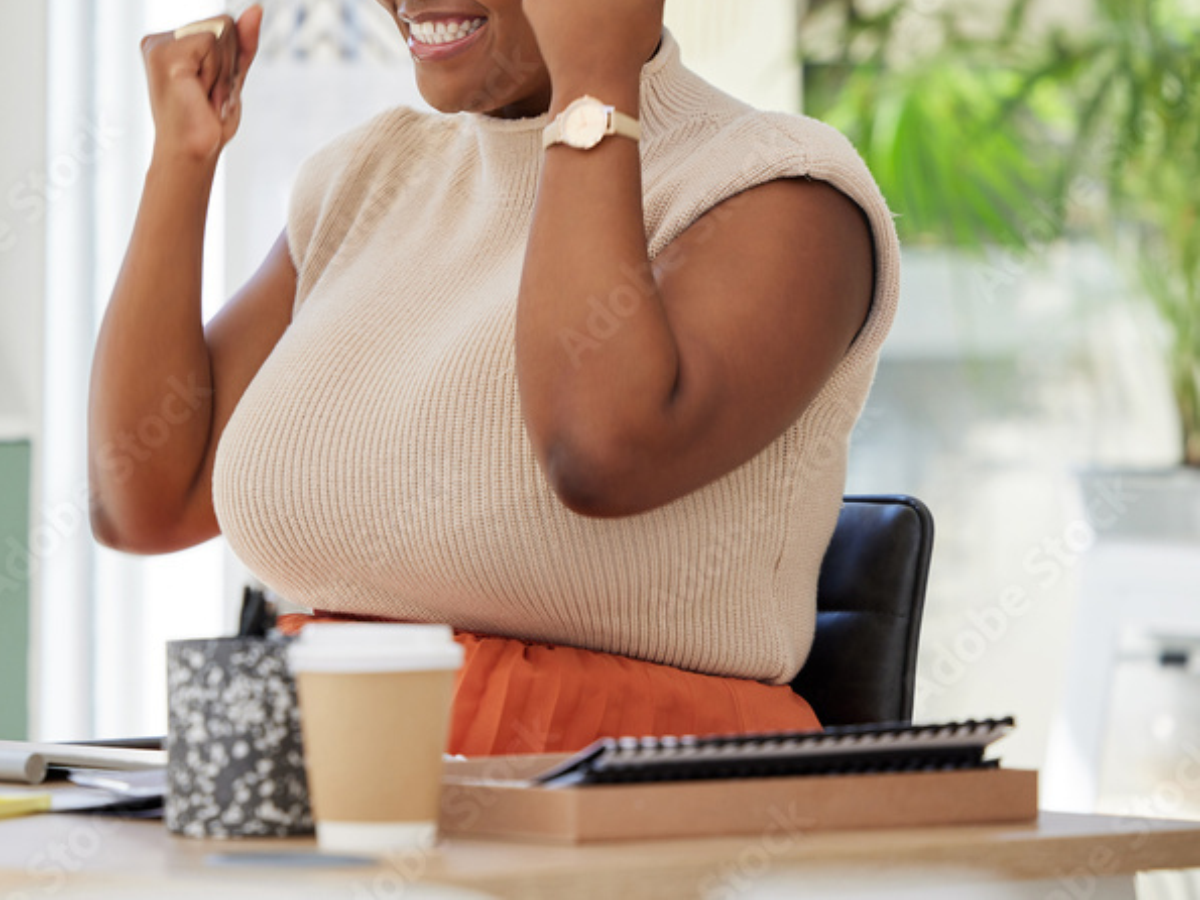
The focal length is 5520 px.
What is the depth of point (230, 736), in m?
3.187
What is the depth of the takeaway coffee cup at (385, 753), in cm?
312.6
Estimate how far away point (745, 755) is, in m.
3.226
